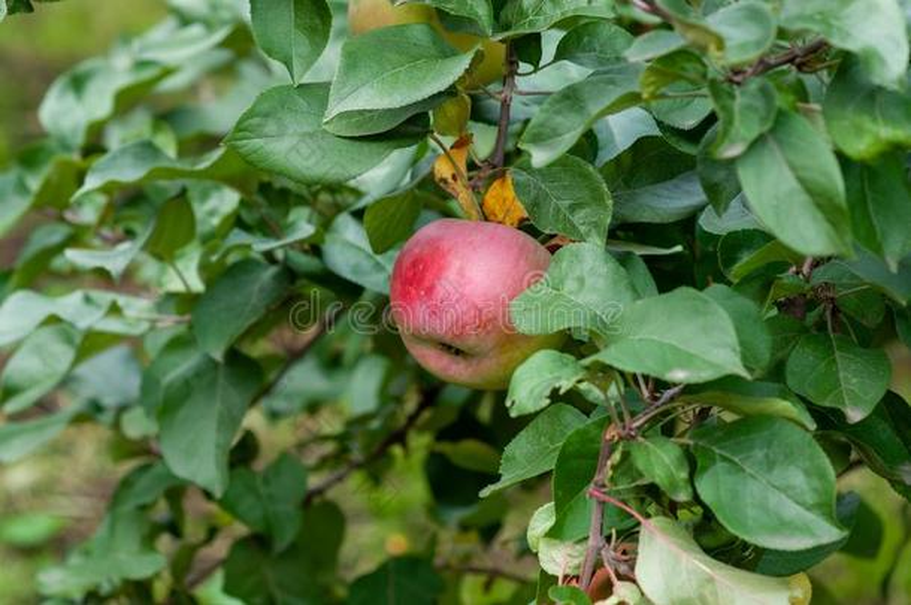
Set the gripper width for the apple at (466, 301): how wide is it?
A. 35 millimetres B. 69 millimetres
B.
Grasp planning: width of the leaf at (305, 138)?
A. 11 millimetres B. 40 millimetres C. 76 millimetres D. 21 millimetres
B.
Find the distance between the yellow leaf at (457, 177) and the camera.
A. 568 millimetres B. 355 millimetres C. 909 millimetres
C.
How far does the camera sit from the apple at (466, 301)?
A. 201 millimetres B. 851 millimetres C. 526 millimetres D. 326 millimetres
B.
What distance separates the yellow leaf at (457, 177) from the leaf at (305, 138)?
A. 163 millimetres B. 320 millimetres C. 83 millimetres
C.
